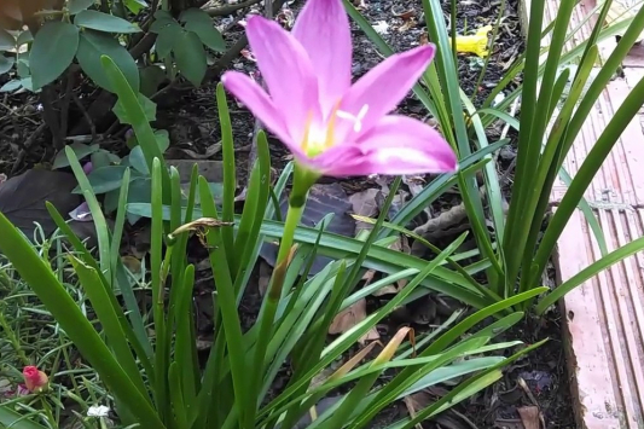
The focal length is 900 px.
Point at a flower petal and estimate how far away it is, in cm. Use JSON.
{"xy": [285, 73], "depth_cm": 37.7}
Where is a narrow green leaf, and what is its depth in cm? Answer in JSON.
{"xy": [62, 309], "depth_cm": 41.6}
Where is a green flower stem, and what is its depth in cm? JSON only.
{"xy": [279, 278], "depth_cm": 41.3}
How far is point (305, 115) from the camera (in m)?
0.384
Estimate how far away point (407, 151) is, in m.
0.365
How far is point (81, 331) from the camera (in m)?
0.432
